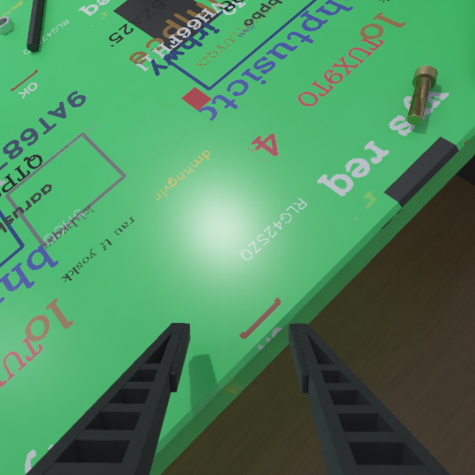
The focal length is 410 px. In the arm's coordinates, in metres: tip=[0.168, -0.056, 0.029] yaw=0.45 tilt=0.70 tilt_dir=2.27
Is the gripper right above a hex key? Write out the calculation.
Hex key: at (35, 25)
Spot straight below the gripper: (243, 336)
Gap right in the image ≈ -0.130 m
Gap up in the image ≈ 0.196 m
Image right, in the arm's axes = (cos(yaw), sin(yaw)) = (cos(0.45), sin(0.45)) = (0.900, 0.435)
Image up, in the arm's axes = (-sin(yaw), cos(yaw)) = (-0.435, 0.900)
Move = gap right × image right + gap up × image up = -0.130 × (0.900, 0.435) + 0.196 × (-0.435, 0.900) = (-0.202, 0.120) m
New position = tip + move = (0.168, -0.056) + (-0.202, 0.120) = (-0.034, 0.064) m
Distance to move = √((-0.202)² + 0.120²) = 0.235 m
Lined up (within 0.02 m)? 0.235 ≥ 0.02, so no
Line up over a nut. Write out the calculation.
Nut: at (4, 25)
Spot straight below the gripper: (243, 336)
Gap right in the image ≈ -0.154 m
Gap up in the image ≈ 0.205 m
Image right, in the arm's axes = (cos(yaw), sin(yaw)) = (cos(0.45), sin(0.45)) = (0.900, 0.435)
Image up, in the arm's axes = (-sin(yaw), cos(yaw)) = (-0.435, 0.900)
Move = gap right × image right + gap up × image up = -0.154 × (0.900, 0.435) + 0.205 × (-0.435, 0.900) = (-0.228, 0.118) m
New position = tip + move = (0.168, -0.056) + (-0.228, 0.118) = (-0.060, 0.062) m
Distance to move = √((-0.228)² + 0.118²) = 0.257 m
Lined up before the move (within 0.02 m)? 0.257 ≥ 0.02, so no
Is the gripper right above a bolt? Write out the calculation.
Bolt: at (421, 92)
Spot straight below the gripper: (243, 336)
Gap right in the image ≈ 0.076 m
Gap up in the image ≈ 0.095 m
Image right, in the arm's axes = (cos(yaw), sin(yaw)) = (cos(0.45), sin(0.45)) = (0.900, 0.435)
Image up, in the arm's axes = (-sin(yaw), cos(yaw)) = (-0.435, 0.900)
Move = gap right × image right + gap up × image up = 0.076 × (0.900, 0.435) + 0.095 × (-0.435, 0.900) = (0.027, 0.119) m
New position = tip + move = (0.168, -0.056) + (0.027, 0.119) = (0.195, 0.063) m
Distance to move = √(0.027² + 0.119²) = 0.122 m
Lined up (within 0.02 m)? 0.122 ≥ 0.02, so no
